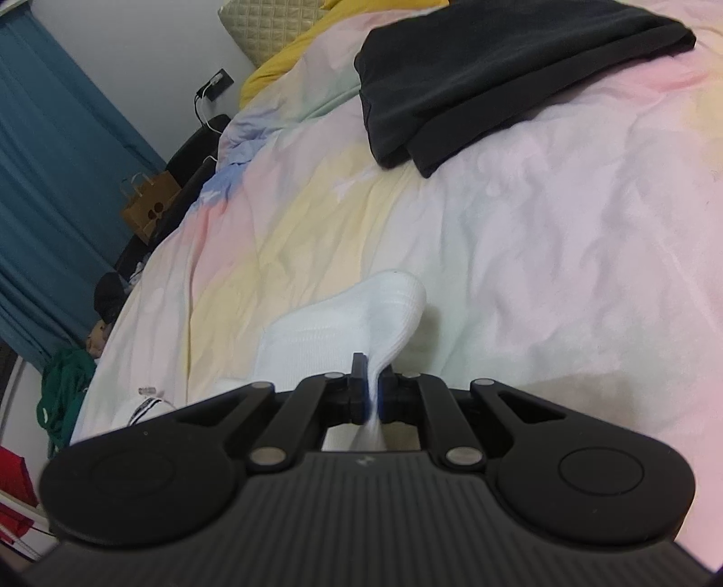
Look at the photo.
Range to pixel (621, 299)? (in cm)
Its depth is about 13.2 cm.

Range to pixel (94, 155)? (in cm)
Its depth is about 124.0 cm.

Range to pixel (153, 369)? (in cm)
Its depth is about 35.7 cm.

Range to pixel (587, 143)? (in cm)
Its depth is about 19.4 cm.

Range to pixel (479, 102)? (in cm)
Its depth is about 25.9 cm.

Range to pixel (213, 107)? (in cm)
Its depth is about 129.2 cm.

